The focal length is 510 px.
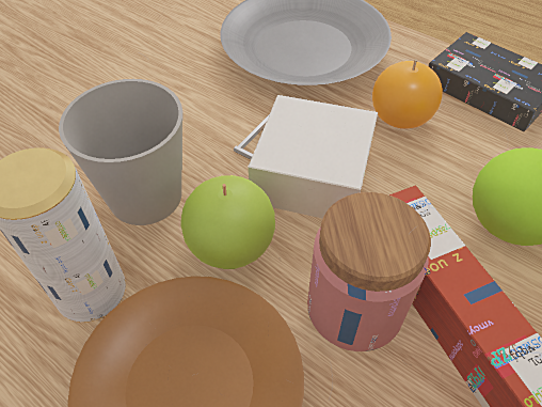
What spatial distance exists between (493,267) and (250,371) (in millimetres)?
206

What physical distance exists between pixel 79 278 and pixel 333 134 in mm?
230

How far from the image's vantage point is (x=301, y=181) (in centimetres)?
40.0

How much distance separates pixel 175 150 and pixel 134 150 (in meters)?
0.083

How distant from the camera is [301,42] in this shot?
582 millimetres

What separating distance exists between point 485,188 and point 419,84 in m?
0.119

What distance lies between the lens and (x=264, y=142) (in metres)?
0.421

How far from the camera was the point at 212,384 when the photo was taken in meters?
0.339

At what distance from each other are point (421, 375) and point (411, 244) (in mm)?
110

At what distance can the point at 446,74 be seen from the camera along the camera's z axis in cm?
51.6

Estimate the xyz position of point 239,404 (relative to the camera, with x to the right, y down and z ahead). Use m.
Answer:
(-0.021, 0.131, 0.331)

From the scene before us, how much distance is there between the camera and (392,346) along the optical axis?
36.0cm

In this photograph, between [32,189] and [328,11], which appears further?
[328,11]

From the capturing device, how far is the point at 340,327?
330 mm

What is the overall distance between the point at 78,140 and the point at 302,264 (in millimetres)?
200

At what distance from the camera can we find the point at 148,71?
0.557 m

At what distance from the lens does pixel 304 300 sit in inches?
15.05

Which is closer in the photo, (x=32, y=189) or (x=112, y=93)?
(x=32, y=189)

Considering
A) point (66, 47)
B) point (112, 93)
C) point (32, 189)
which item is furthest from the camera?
point (66, 47)

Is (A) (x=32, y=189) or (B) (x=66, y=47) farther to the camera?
(B) (x=66, y=47)

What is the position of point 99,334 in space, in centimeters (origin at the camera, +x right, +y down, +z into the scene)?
(-11.9, 9.1, 34.9)

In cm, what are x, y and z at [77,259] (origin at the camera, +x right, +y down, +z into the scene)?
(-12.0, 3.4, 31.2)

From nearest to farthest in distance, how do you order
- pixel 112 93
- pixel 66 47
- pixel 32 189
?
pixel 32 189
pixel 112 93
pixel 66 47
